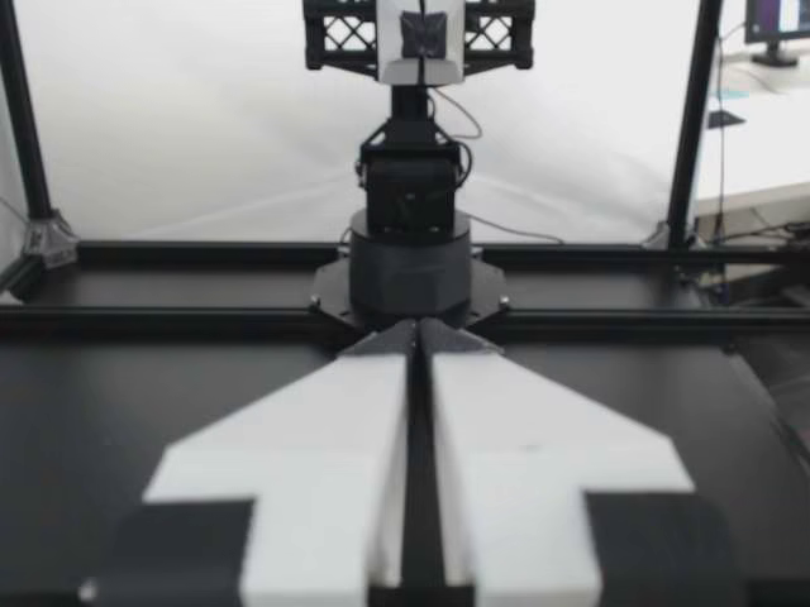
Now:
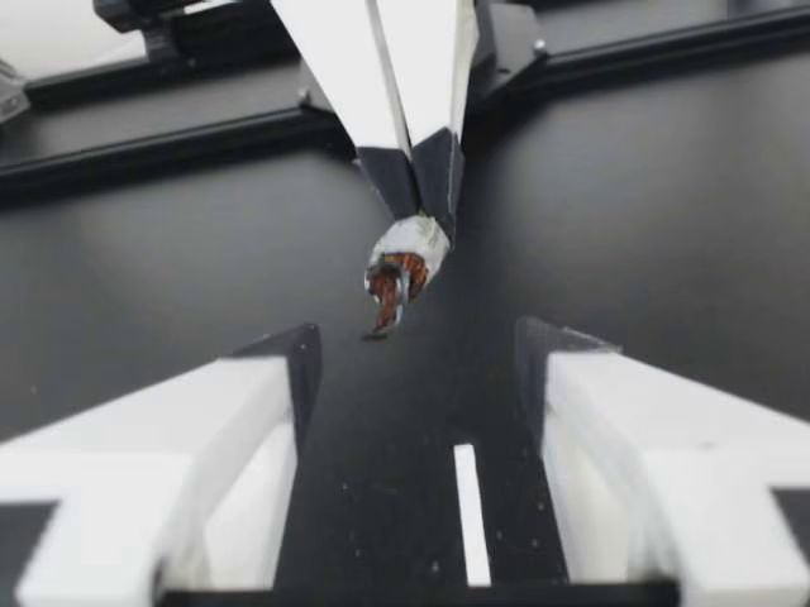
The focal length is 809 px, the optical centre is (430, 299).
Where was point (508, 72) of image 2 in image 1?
[477, 316]
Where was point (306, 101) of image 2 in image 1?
[316, 305]
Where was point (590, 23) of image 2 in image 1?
[545, 290]
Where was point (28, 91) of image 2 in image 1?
[78, 248]
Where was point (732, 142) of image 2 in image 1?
[638, 402]
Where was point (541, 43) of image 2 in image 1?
[505, 299]
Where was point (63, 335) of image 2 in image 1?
[82, 455]
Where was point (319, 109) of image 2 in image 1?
[325, 313]
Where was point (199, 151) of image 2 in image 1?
[216, 327]
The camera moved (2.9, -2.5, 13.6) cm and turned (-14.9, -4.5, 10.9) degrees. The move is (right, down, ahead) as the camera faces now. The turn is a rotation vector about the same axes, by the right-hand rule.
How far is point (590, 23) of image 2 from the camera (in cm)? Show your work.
Match in image 1: (545, 290)
Lens distortion: small
Corrected for the turn = (545, 290) rotated by (14.9, 4.5, -10.9) degrees = (592, 44)
Disparity in y = 44 − 23 = 21 px
Pixels from centre = 44 − 299 = -255 px
Depth = (focal length × move down − pixels from centre × move ahead) / disparity = (809 × (-2.5) − (-255) × 13.6) / 21 = (-2022.5 − (-3468)) / 21 = 1445.5 / 21 = 68.8 cm
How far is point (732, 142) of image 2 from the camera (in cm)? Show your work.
Match in image 1: (638, 402)
Lens distortion: small
Corrected for the turn = (638, 402) rotated by (14.9, 4.5, -10.9) degrees = (705, 143)
Disparity in x = 705 − 732 = -27 px
Pixels from centre = 705 − 430 = 275 px
Depth = (focal length × move right − pixels from centre × move ahead) / disparity = (809 × 2.9 − 275 × 13.6) / (-27) = (2346.1 − 3740) / (-27) = -1393.9 / (-27) = 51.6 cm
